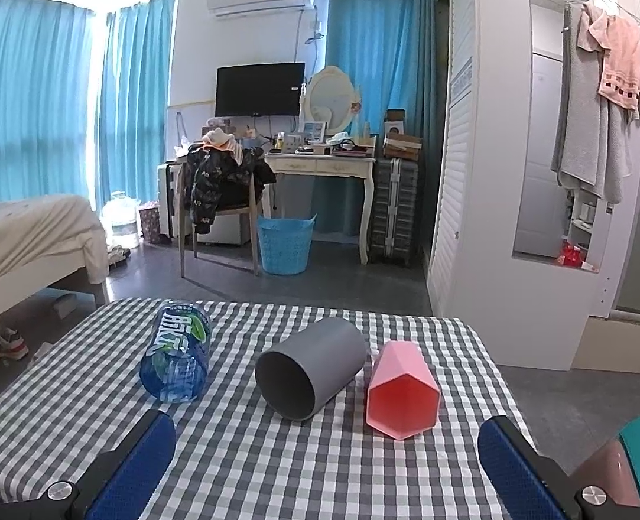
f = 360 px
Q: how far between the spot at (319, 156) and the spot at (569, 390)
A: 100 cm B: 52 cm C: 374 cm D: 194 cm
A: D
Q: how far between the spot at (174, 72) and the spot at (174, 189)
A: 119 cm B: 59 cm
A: A
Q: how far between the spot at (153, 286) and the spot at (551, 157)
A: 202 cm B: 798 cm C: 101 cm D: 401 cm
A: A
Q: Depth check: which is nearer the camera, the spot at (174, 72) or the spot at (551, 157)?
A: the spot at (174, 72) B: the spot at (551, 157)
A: B
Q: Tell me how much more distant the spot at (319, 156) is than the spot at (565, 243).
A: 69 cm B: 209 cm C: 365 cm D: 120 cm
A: D
